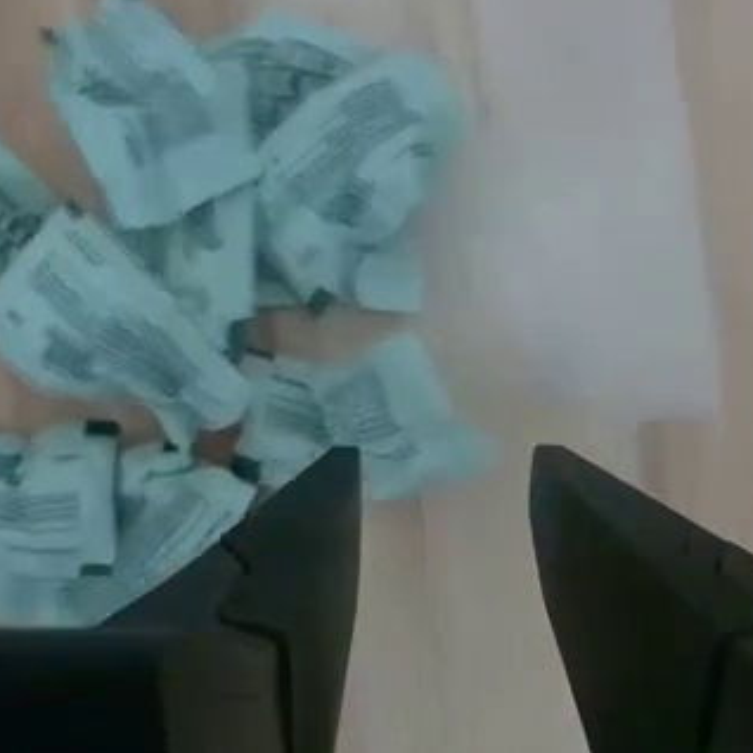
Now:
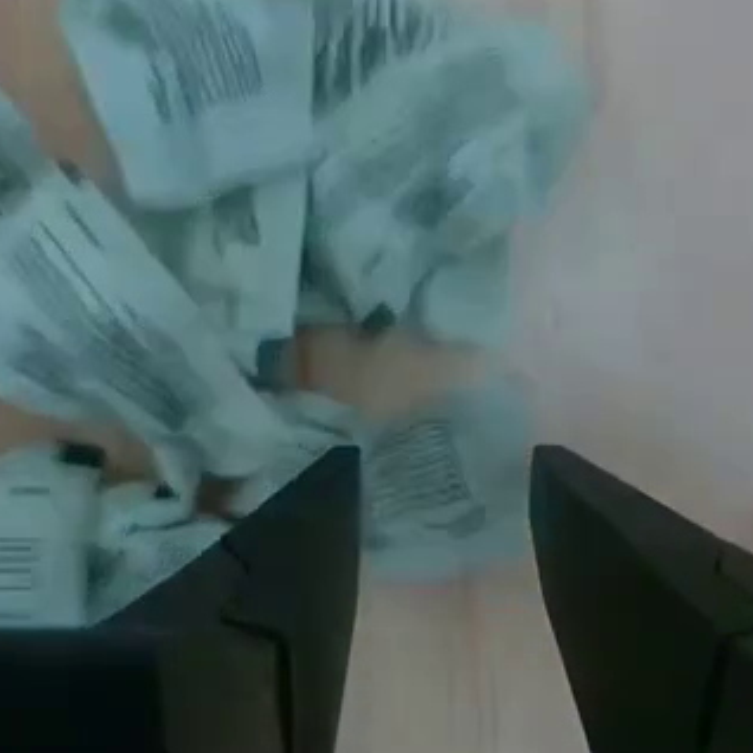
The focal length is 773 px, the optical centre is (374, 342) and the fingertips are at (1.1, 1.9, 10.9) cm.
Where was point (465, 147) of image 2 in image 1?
[368, 158]
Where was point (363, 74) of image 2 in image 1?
[288, 108]
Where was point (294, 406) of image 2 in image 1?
[262, 369]
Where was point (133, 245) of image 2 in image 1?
[123, 260]
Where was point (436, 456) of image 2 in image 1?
[375, 398]
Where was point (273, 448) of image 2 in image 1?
[248, 404]
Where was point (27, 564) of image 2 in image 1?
[71, 511]
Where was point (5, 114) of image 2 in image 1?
[15, 168]
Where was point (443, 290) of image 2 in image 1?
[368, 269]
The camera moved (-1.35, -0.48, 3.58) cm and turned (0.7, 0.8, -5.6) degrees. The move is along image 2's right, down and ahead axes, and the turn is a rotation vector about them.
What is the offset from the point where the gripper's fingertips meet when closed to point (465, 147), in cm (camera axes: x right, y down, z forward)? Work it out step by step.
Same point in image 1: (368, 158)
Lens distortion: small
Corrected for the turn = (368, 158) rotated by (-0.7, -0.8, 5.6) degrees = (375, 168)
Parallax in x = 375 - 465 = -90 px
Pixels from centre = 375 - 374 = 1 px
Depth = (focal length * move right - pixels from centre * move ahead) / parallax = (773 * (-1.35) - 1 * 3.58) / (-90) = (-1043.55 - 3.58) / (-90) = -1047.13 / (-90) = 11.6 cm
Right of the camera = (x - centre x) * depth / focal length = (465 - 374) * 11.6 / 773 = 1.4 cm
Down from the camera = (y - centre y) * depth / focal length = (147 - 342) * 11.6 / 773 = -2.9 cm
From the fingertips = (right, down, depth) - fingertips = (1.4, -2.9, 11.6) - (1.1, 1.9, 10.9) = (0.3, -4.8, 0.7) cm
Between the fingers? no
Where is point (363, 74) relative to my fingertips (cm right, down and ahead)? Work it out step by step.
Same point in image 1: (288, 108)
Lens distortion: small
Corrected for the turn = (288, 108) rotated by (-0.7, -0.8, 5.6) degrees = (300, 110)
Parallax in x = 300 - 363 = -63 px
Pixels from centre = 300 - 374 = -74 px
Depth = (focal length * move right - pixels from centre * move ahead) / parallax = (773 * (-1.35) - (-74) * 3.58) / (-63) = (-1043.55 - (-264.92)) / (-63) = -778.63 / (-63) = 12.4 cm
Right of the camera = (x - centre x) * depth / focal length = (363 - 374) * 12.4 / 773 = -0.2 cm
Down from the camera = (y - centre y) * depth / focal length = (74 - 342) * 12.4 / 773 = -4.3 cm
From the fingertips = (right, down, depth) - fingertips = (-0.2, -4.3, 12.4) - (1.1, 1.9, 10.9) = (-1.3, -6.2, 1.5) cm
Between the fingers? no
